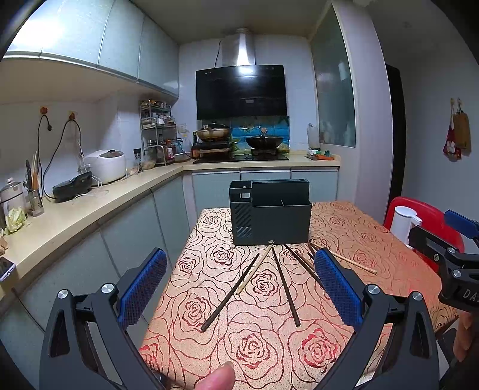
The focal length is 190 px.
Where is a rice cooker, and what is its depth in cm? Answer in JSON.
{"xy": [107, 165], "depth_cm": 89.4}
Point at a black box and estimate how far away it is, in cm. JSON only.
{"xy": [268, 210], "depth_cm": 45.7}
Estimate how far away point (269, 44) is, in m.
1.406
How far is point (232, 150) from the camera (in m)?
1.827
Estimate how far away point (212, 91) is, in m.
1.529
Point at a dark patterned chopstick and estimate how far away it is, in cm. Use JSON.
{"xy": [213, 316], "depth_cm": 27.1}
